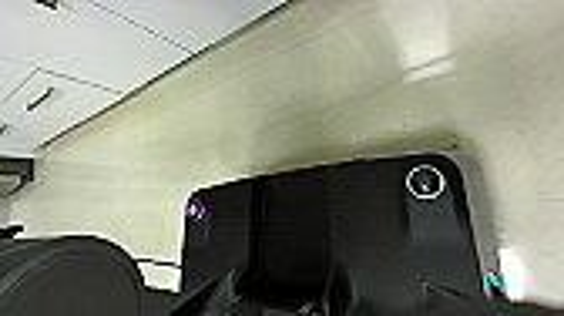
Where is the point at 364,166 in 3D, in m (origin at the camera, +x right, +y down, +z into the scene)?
(0.151, 0.016, 0.551)

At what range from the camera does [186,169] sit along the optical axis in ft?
4.081

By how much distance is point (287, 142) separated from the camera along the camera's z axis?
3.220ft

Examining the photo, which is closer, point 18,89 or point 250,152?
point 250,152

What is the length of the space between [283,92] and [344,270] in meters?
0.647

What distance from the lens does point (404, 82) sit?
813 millimetres

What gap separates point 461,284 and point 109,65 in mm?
1307

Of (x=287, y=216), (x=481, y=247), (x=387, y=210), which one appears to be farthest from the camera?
(x=287, y=216)

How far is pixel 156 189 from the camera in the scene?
1.345 metres

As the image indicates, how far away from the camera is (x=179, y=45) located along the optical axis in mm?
1097

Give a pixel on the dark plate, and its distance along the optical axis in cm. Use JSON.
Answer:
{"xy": [337, 237], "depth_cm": 54.8}

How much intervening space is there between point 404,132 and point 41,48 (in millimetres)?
1203

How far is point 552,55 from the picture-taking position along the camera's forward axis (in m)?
0.658

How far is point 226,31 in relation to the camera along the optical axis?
1.046 m

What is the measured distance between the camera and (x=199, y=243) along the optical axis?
75.3 cm

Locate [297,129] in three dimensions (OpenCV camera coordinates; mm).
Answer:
(51, -90, 968)

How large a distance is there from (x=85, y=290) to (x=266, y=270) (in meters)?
0.454

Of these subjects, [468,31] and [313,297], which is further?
[468,31]
